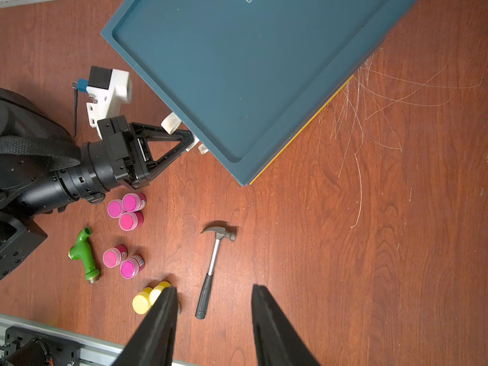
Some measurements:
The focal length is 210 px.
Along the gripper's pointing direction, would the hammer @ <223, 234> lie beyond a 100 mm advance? Yes
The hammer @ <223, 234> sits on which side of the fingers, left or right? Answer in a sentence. The lateral correction needed for the hammer @ <223, 234> is to the right.
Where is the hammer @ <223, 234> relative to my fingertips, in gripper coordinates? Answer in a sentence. In the gripper frame, the offset from the fingertips to the hammer @ <223, 234> is 11 mm right, 158 mm down and 232 mm forward.
